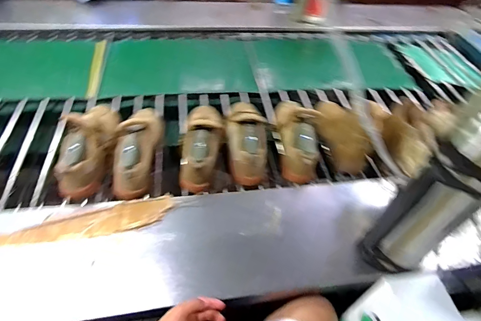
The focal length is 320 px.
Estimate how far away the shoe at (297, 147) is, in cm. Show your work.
Opposite edges: (293, 101), (299, 184)
Actual size across the view ≈ 23.3 cm
Size in pixels = √((299 − 293)² + (184 − 101)²) = 83 px
Distance from the camera = focal length × actual size ÷ size in pixels = 320 × 23.3 ÷ 83 = 89.8 cm
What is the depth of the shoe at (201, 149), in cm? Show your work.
Opposite edges: (209, 105), (191, 193)
Actual size across the view ≈ 24.7 cm
Size in pixels = √((209 − 191)² + (193 − 105)²) = 90 px
Distance from the camera = focal length × actual size ÷ size in pixels = 320 × 24.7 ÷ 90 = 87.8 cm
